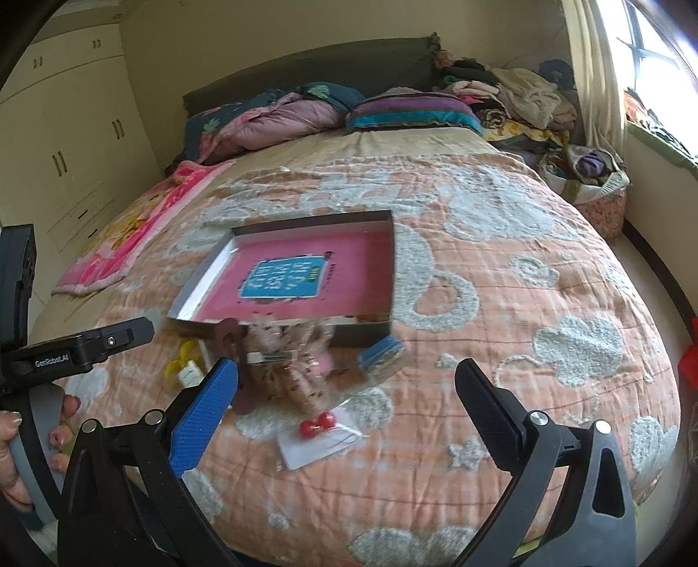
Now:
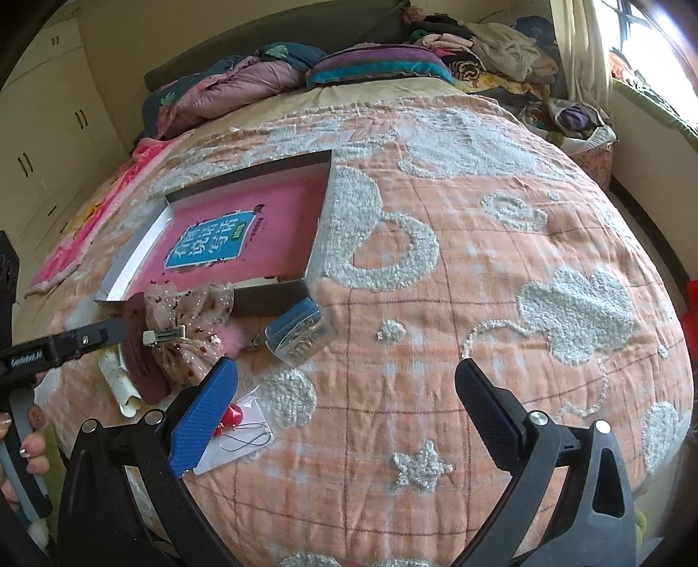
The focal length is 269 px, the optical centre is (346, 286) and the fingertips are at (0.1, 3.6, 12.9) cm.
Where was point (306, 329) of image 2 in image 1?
[389, 358]
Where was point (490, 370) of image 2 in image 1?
[513, 389]
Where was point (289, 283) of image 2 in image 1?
[377, 324]
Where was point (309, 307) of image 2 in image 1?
[392, 342]
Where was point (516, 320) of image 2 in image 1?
[531, 355]
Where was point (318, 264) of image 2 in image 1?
[392, 309]
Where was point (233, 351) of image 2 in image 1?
[326, 373]
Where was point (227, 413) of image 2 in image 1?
[322, 419]
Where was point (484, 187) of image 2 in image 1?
[512, 249]
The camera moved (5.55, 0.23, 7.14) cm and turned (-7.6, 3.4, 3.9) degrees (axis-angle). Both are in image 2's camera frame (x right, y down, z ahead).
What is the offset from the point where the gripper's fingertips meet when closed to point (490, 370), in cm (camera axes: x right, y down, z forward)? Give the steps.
Match in image 1: (513, 389)
Lens distortion: too large to triangulate
Estimated depth ~ 15.6 cm
Right of the camera ~ 9.7 cm
Down from the camera ~ 5.7 cm
From the fingertips = (right, down, depth) - fingertips = (9.7, 5.7, 15.6) - (0.1, 3.6, 12.9) = (9.6, 2.1, 2.7) cm
Is that point where the fingertips would close? no
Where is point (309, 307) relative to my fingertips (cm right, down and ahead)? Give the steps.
Match in image 1: (392, 342)
Lens distortion: small
With the camera's turn undone = (392, 342) rotated by (7.6, -3.4, -3.9) degrees = (377, 303)
Disparity in x = 377 - 309 = 68 px
Pixels from centre = 377 - 346 = 31 px
Depth = (focal length * move right - pixels from centre * move ahead) / disparity = (269 * 5.55 - 31 * 7.14) / 68 = (1492.95 - 221.34) / 68 = 1271.61 / 68 = 18.7 cm
Right of the camera = (x - centre x) * depth / focal length = (309 - 346) * 18.7 / 269 = -2.6 cm
Down from the camera = (y - centre y) * depth / focal length = (307 - 286) * 18.7 / 269 = 1.5 cm
From the fingertips = (right, down, depth) - fingertips = (-2.6, 1.5, 18.7) - (0.1, 3.6, 12.9) = (-2.7, -2.1, 5.8) cm
Is that point where the fingertips would close? no
